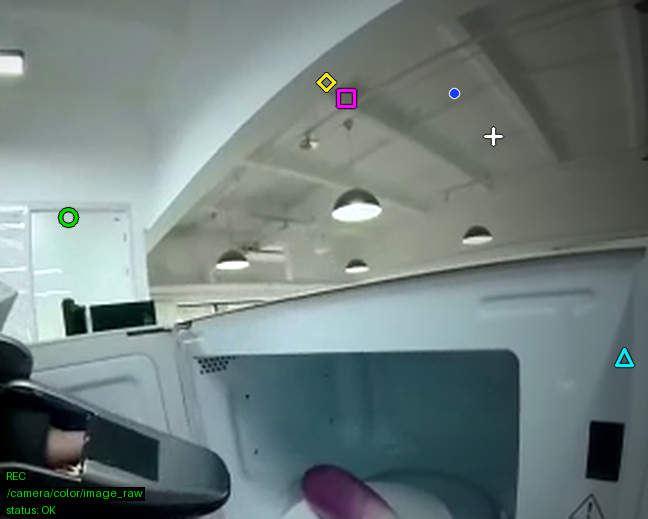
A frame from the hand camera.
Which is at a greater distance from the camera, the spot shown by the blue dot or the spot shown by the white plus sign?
Of the spot shown by the blue dot and the spot shown by the white plus sign, the camera is farther from the spot shown by the white plus sign.
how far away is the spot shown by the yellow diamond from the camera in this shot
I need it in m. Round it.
The spot shown by the yellow diamond is at a depth of 1.6 m.
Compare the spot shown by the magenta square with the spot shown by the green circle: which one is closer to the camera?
Out of the spot shown by the magenta square and the spot shown by the green circle, closest to the camera is the spot shown by the green circle.
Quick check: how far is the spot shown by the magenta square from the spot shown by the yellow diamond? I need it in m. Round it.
A straight line from the spot shown by the magenta square to the spot shown by the yellow diamond would be 1.9 m long.
